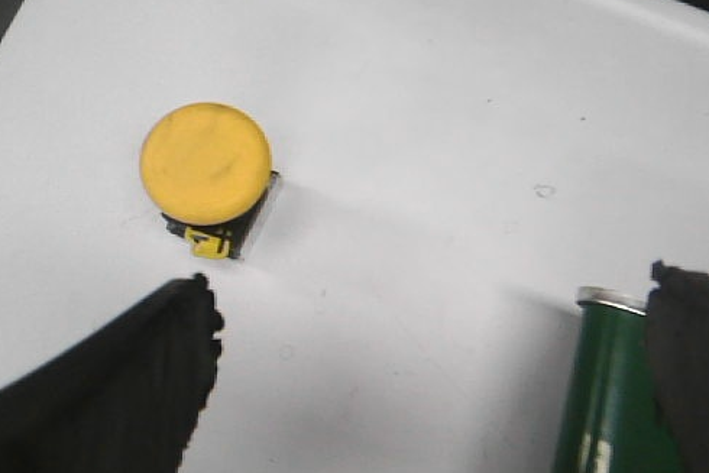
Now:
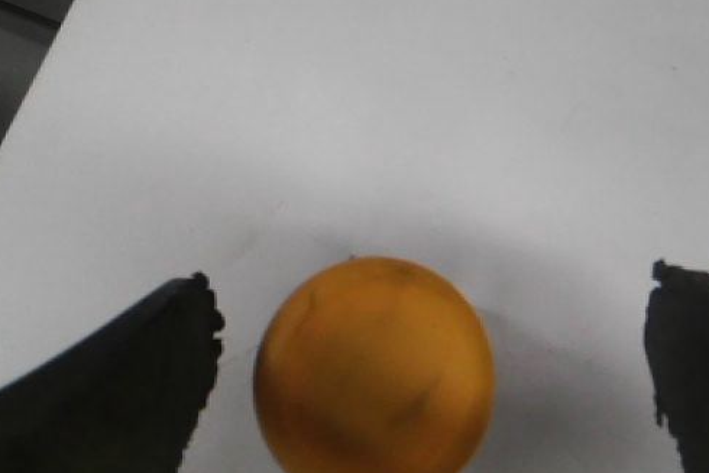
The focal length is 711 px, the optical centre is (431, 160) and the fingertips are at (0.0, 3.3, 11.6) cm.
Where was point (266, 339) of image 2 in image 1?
[144, 144]
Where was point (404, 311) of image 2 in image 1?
[220, 124]
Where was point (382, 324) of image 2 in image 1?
[209, 131]
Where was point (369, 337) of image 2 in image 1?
[202, 137]
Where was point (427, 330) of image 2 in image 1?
[233, 133]
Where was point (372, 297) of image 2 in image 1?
[203, 117]
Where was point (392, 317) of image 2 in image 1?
[214, 127]
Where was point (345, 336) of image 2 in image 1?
[188, 137]
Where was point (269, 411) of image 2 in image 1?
[147, 174]
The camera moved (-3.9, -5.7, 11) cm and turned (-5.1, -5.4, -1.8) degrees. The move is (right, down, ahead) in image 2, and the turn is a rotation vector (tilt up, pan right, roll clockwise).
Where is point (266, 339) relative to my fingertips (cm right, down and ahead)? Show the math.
In image 1: (144, 144)
Lens distortion: small
Corrected for the turn = (144, 144) rotated by (5.1, 5.4, 1.8) degrees = (219, 74)
Shift in y = 74 − 339 = -265 px
Pixels from centre = 74 − 160 = -86 px
Depth = (focal length × move down − pixels from centre × move ahead) / shift = (711 × (-5.7) − (-86) × 11) / (-265) = (-4052.7 − (-946)) / (-265) = -3106.7 / (-265) = 11.7 cm
Right of the camera = (x − centre x) × depth / focal length = (266 − 431) × 11.7 / 711 = -2.7 cm
Down from the camera = (y − centre y) × depth / focal length = (339 − 160) × 11.7 / 711 = 2.9 cm
Offset = (right, down, depth) − fingertips = (-2.7, 2.9, 11.7) − (0.0, 3.3, 11.6) = (-2.7, -0.4, 0.1) cm
Is that point where the fingertips would close? maybe
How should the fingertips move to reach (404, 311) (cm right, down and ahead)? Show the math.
In image 1: (220, 124)
Lens distortion: small
Corrected for the turn = (220, 124) rotated by (5.1, 5.4, 1.8) degrees = (292, 56)
Shift in y = 56 − 311 = -255 px
Pixels from centre = 56 − 160 = -104 px
Depth = (focal length × move down − pixels from centre × move ahead) / shift = (711 × (-5.7) − (-104) × 11) / (-255) = (-4052.7 − (-1144)) / (-255) = -2908.7 / (-255) = 11.4 cm
Right of the camera = (x − centre x) × depth / focal length = (404 − 431) × 11.4 / 711 = -0.4 cm
Down from the camera = (y − centre y) × depth / focal length = (311 − 160) × 11.4 / 711 = 2.4 cm
Offset = (right, down, depth) − fingertips = (-0.4, 2.4, 11.4) − (0.0, 3.3, 11.6) = (-0.4, -0.9, -0.2) cm
Is that point where the fingertips would close? yes
